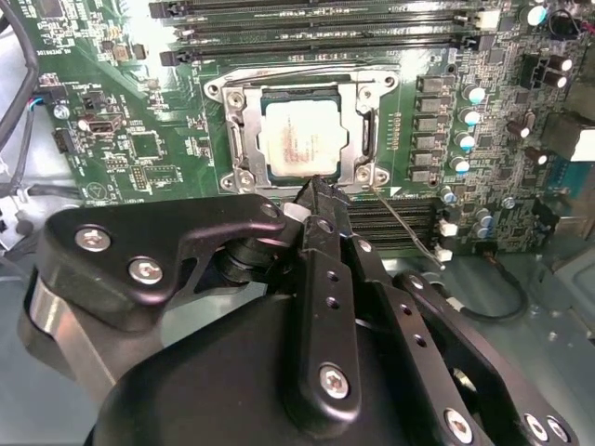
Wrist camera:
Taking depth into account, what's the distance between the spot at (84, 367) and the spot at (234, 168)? 16.2 cm
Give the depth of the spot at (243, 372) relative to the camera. 6.4 cm
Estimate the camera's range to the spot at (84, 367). 6.5 cm
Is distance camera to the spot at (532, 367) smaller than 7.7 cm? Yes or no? no
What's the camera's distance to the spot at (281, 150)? 20.7 cm
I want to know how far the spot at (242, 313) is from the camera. 7.8 cm
